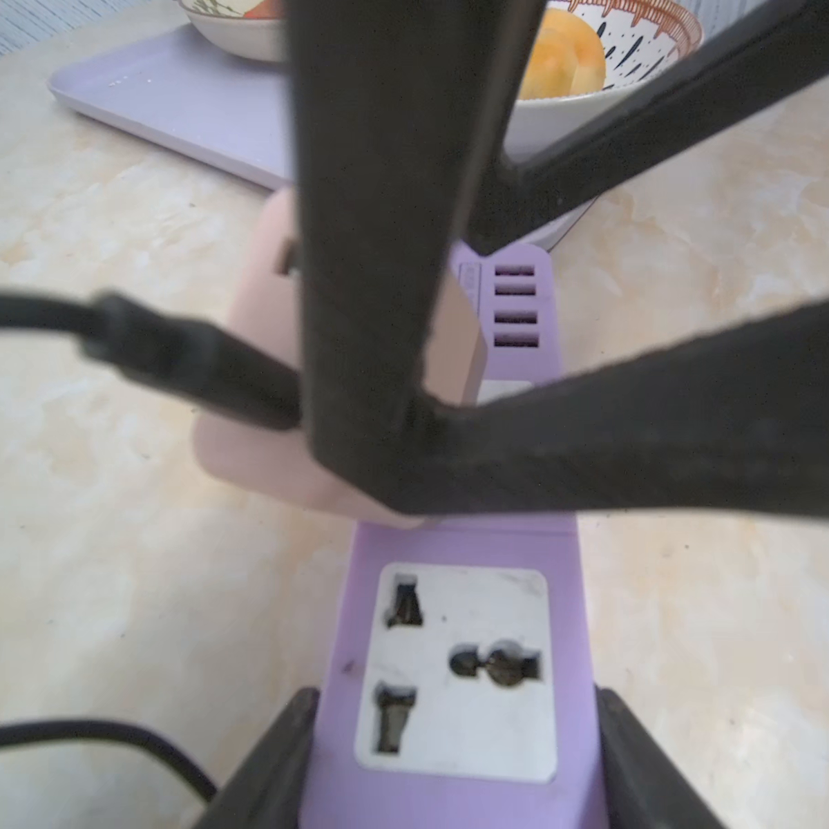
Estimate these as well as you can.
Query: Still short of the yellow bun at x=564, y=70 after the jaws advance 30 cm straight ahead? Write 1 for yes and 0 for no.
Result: 0
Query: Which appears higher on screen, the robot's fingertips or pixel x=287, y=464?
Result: Pixel x=287, y=464 is higher in the camera image.
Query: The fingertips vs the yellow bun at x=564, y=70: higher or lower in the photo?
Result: The fingertips are lower in the photo.
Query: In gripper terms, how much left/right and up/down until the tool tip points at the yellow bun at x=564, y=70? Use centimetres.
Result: 6.3 cm right and 12.9 cm up, roughly.
